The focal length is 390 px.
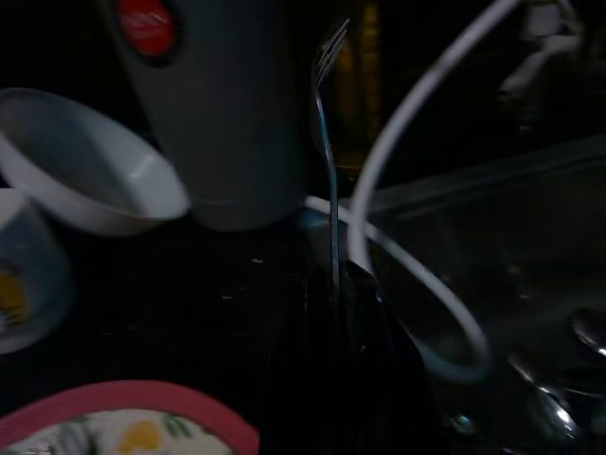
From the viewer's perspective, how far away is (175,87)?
24.7 centimetres

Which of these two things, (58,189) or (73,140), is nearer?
(58,189)

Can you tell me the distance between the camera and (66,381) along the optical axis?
221mm

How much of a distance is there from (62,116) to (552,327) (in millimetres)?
538

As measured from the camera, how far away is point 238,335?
0.770 ft

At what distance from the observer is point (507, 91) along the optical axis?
35.6cm

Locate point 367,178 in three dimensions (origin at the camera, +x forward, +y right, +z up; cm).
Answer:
(26.3, 4.1, 2.8)

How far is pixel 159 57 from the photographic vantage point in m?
0.235

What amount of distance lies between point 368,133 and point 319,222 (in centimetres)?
9.4

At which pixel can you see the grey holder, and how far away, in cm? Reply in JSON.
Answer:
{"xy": [222, 105], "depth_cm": 25.7}

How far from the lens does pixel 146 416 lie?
0.176 metres

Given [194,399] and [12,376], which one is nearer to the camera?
[194,399]

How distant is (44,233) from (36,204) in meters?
0.022

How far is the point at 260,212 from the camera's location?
0.310m

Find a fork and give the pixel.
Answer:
(327, 141)

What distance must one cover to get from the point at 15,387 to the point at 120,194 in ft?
0.581

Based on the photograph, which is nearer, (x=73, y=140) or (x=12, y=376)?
(x=12, y=376)

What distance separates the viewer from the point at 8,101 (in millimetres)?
271

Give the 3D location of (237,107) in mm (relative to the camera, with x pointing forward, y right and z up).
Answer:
(260, -47, 76)
